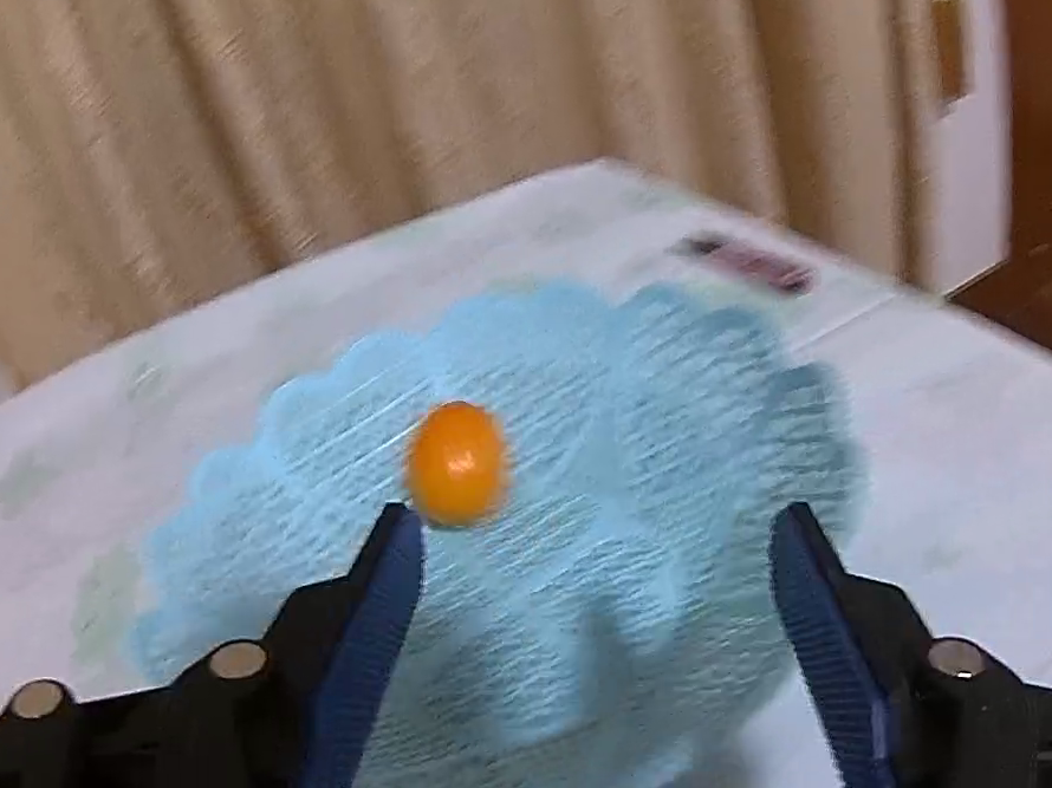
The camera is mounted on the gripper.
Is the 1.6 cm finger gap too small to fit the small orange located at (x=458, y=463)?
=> yes
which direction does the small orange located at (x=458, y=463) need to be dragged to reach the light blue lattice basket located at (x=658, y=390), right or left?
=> right
